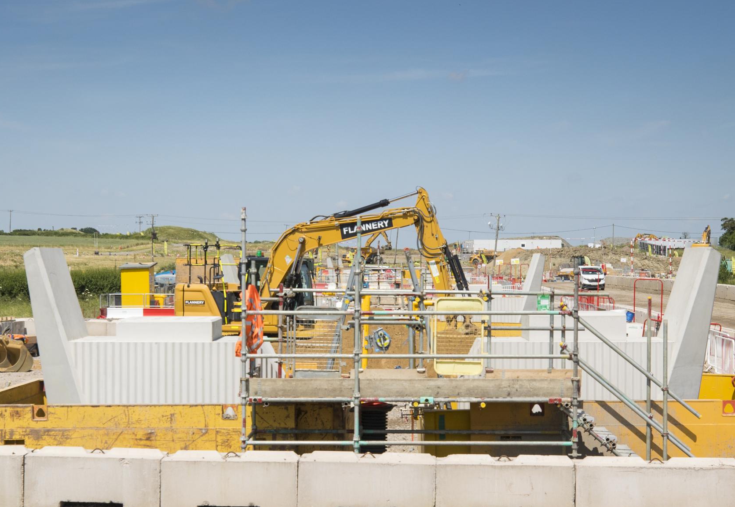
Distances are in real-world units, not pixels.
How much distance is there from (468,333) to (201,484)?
27.7 feet

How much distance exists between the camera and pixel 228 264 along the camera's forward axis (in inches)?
1007

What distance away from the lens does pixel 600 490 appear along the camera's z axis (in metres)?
6.73

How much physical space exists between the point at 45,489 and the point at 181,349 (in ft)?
13.4

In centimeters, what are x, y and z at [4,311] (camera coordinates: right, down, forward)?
(-1979, 317, 3828)

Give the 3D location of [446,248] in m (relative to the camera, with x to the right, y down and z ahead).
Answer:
(2.00, -0.12, 17.83)

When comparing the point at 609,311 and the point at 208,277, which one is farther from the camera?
the point at 208,277

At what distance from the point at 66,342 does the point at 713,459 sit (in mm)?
8841

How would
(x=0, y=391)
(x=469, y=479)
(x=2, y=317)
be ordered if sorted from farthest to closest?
(x=2, y=317)
(x=0, y=391)
(x=469, y=479)

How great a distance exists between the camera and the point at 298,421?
30.4 feet

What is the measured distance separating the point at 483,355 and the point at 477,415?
186 centimetres

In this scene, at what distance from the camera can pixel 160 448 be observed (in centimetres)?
906

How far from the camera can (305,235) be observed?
57.9 ft

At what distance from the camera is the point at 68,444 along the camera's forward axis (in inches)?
350

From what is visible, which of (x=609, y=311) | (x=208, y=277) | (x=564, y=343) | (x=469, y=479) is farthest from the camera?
(x=208, y=277)

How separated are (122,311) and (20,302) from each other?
1935 centimetres

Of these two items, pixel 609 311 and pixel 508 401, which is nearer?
pixel 508 401

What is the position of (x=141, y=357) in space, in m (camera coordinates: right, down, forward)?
(-3.48, 1.60, 10.83)

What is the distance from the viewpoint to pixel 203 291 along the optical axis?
20466 millimetres

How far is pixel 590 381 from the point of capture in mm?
11584

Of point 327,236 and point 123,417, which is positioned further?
point 327,236

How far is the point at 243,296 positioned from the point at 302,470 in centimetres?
208

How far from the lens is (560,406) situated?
7.67 meters
